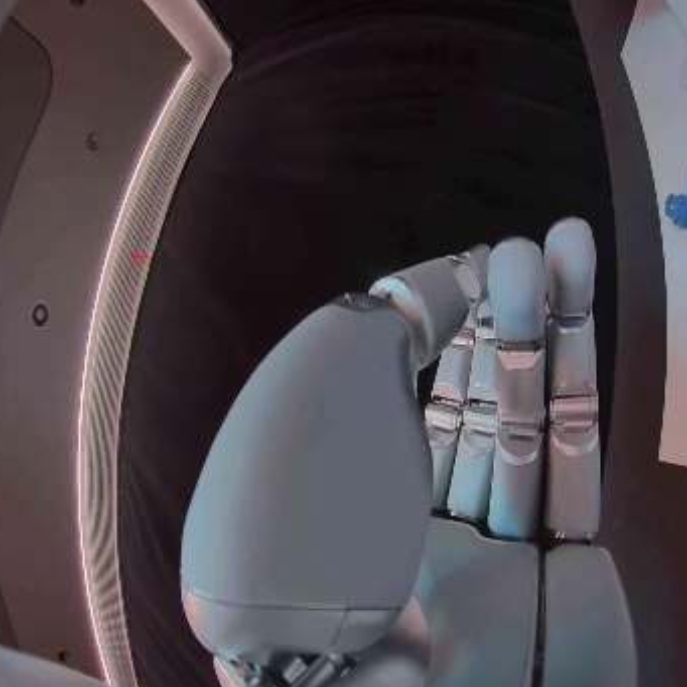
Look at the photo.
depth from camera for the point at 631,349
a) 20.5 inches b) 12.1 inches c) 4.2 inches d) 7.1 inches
d)
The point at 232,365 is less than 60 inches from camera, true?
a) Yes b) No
a)
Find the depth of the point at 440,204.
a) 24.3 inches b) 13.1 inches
a)
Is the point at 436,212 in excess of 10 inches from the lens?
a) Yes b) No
a)
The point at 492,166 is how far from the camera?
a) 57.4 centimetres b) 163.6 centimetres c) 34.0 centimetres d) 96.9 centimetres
a)
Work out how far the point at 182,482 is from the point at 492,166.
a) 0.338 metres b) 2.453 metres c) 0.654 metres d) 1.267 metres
d)
